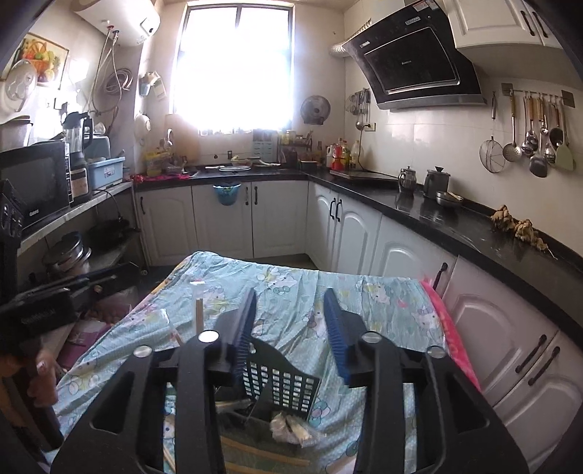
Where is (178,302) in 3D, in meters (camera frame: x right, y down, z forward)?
(-0.280, 0.159, 0.499)

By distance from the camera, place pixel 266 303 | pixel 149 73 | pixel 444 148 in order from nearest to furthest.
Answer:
1. pixel 266 303
2. pixel 444 148
3. pixel 149 73

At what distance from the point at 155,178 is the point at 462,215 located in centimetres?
178.2

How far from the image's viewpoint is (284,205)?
5.191ft

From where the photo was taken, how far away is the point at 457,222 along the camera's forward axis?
0.62 meters

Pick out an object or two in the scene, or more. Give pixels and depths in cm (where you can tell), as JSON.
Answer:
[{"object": "microwave", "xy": [33, 182]}, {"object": "holder", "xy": [281, 387], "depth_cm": 24.4}, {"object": "clear wrapped packet", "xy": [292, 427]}, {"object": "chopstick", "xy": [199, 314]}]

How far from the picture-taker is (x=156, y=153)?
5.150 feet

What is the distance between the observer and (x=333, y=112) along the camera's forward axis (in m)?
1.89

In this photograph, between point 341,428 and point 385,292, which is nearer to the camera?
point 341,428

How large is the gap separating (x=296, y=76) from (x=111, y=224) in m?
2.00

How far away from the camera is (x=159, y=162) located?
5.134ft

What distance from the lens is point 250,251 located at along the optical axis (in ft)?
5.44

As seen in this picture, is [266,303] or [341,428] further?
[266,303]

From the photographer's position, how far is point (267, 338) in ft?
1.36

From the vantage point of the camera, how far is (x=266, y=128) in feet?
6.13

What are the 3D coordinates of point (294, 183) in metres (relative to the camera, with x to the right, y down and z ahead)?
(0.037, -0.396, 1.540)

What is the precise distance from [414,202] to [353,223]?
1.051 feet

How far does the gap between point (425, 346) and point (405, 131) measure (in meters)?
1.40
